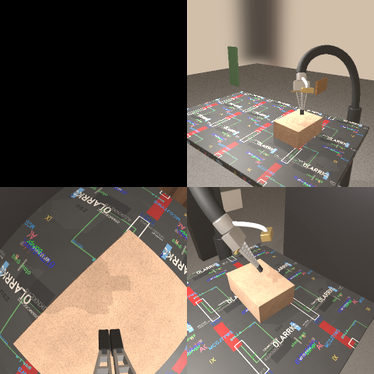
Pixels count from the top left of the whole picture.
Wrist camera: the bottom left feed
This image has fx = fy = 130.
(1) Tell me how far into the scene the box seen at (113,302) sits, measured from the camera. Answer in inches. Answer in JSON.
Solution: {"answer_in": 5.8}
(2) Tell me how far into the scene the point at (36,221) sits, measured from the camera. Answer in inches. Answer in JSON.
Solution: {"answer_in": 10.5}
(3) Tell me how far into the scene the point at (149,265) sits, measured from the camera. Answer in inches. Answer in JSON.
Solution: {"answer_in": 6.1}
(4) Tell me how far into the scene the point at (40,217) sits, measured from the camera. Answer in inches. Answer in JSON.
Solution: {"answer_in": 10.6}
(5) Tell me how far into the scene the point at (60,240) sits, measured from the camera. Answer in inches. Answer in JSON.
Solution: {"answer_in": 10.1}
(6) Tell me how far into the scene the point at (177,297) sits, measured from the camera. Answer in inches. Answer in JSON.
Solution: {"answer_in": 5.9}
